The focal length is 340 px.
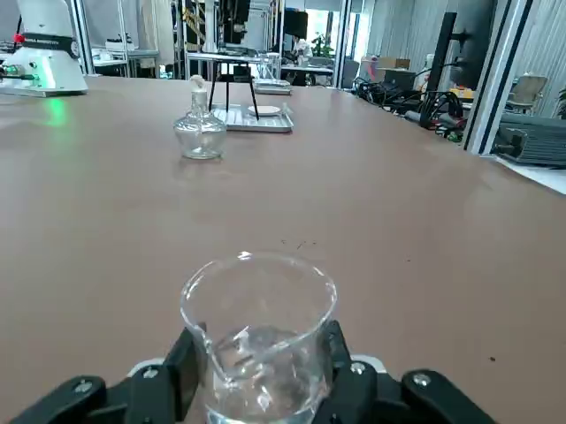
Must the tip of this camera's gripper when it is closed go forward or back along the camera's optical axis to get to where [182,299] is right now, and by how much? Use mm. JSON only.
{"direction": "forward", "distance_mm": 49}

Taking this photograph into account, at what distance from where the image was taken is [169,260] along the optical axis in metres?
0.270

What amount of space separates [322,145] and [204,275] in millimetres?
474

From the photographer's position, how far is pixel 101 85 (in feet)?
4.036

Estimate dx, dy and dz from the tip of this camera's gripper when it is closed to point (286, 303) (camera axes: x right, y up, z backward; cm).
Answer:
(1.0, 0.3, -4.2)

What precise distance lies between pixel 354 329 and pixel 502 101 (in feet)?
1.900

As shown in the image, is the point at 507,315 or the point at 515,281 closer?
the point at 507,315

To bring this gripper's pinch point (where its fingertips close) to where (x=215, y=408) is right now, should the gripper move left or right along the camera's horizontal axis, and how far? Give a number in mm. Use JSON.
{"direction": "left", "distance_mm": 20}

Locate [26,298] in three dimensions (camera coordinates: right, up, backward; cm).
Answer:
(-16.7, -5.5, -21.9)

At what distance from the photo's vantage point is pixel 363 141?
69.1 cm

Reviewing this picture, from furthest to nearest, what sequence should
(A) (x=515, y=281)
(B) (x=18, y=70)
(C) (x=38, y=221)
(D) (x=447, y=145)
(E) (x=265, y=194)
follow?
(B) (x=18, y=70) → (D) (x=447, y=145) → (E) (x=265, y=194) → (C) (x=38, y=221) → (A) (x=515, y=281)

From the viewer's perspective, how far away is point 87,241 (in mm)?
285

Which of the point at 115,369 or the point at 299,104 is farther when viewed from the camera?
the point at 299,104

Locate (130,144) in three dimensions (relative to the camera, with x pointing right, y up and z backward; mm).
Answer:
(-253, 114, -560)

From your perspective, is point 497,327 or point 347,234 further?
point 347,234

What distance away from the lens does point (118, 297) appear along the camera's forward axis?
22.6 centimetres

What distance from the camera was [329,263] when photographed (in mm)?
281

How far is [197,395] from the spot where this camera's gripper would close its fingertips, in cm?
4.8

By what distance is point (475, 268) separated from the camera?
0.290 metres

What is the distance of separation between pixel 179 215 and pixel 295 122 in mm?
553

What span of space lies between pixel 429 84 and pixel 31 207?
1365 mm

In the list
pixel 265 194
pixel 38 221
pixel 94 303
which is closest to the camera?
pixel 94 303

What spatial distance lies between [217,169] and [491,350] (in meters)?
0.375

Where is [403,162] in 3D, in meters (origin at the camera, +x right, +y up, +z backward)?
(0.199, 0.084, -0.570)

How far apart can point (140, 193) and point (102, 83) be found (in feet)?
3.758

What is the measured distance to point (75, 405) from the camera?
3.60 inches

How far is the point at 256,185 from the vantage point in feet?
1.410
